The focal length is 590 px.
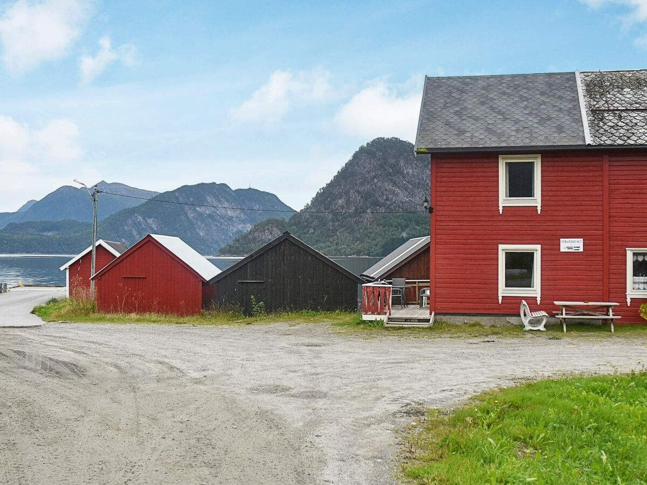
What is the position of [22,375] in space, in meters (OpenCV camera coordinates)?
(-5.42, 2.41, 10.61)

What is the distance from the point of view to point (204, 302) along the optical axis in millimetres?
27797

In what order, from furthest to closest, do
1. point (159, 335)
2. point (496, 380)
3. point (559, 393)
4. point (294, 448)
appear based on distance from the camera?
point (159, 335) → point (496, 380) → point (559, 393) → point (294, 448)

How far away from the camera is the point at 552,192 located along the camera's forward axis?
61.3 feet

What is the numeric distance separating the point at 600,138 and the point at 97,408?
54.2ft

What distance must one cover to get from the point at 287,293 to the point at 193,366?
14528 mm

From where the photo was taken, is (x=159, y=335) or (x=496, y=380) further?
(x=159, y=335)

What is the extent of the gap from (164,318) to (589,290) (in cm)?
1606

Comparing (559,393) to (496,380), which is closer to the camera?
(559,393)

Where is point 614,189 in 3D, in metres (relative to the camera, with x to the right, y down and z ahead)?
(9.16, -1.67, 18.48)

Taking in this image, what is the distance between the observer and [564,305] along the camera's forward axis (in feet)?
58.9

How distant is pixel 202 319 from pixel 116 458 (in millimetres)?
18688

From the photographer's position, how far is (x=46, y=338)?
1675 cm

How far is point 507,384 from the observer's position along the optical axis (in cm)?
971

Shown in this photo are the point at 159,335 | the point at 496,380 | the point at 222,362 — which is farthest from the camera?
the point at 159,335

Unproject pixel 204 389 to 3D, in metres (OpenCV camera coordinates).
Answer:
(-1.92, 2.38, 9.49)

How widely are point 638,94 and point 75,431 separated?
2068cm

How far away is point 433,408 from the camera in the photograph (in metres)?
8.17

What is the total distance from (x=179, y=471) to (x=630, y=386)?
6.70 metres

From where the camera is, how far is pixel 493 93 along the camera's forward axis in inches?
869

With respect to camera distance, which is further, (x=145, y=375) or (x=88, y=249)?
(x=88, y=249)

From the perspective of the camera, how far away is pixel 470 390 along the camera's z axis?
30.5 ft

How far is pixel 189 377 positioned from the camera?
34.7ft
